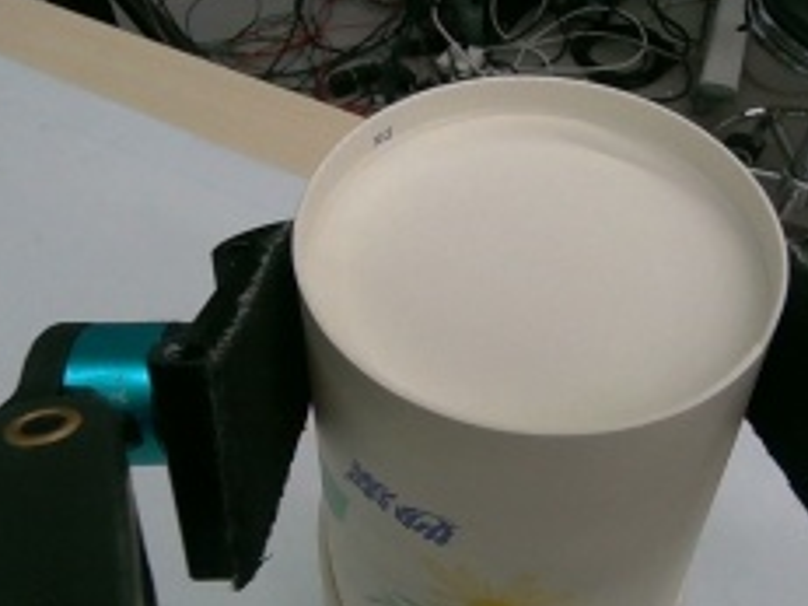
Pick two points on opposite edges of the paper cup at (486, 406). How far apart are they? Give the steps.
Real size ≈ 5.0 cm
Edges: (316, 406), (743, 406)
Size in the image = 743 - 316 = 427 px
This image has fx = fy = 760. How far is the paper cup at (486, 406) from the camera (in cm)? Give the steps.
Distance from the camera = focal length · real size / size in the image = 760 · 5.0 / 427 = 8.9 cm
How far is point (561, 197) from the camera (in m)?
0.101
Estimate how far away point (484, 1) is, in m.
1.498
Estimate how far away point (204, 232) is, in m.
0.347
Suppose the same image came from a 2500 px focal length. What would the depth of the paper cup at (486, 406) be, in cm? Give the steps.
Distance from the camera = focal length · real size / size in the image = 2500 · 5.0 / 427 = 29.3 cm
